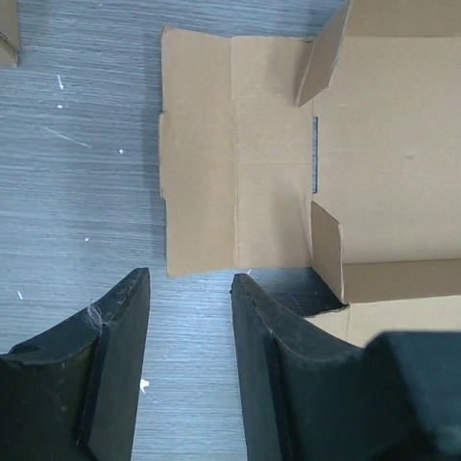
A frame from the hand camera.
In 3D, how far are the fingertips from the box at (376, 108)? 23.7 cm
